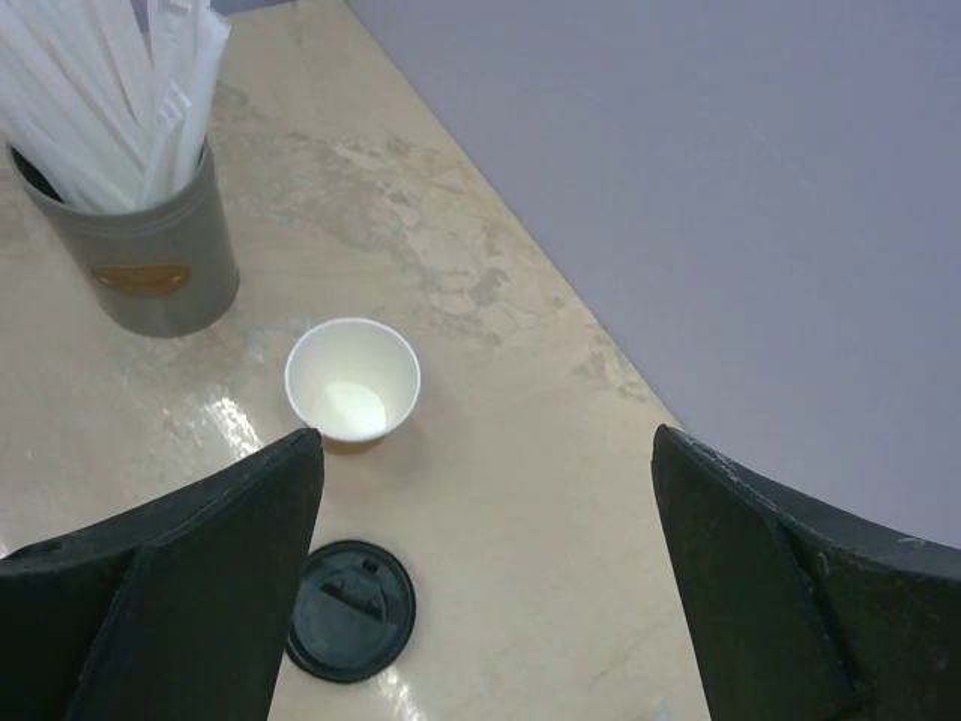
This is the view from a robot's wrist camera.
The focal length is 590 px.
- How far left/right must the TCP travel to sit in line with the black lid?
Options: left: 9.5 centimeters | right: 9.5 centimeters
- left: 9.5 centimeters
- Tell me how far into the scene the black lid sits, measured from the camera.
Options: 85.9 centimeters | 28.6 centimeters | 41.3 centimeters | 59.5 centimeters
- 41.3 centimeters
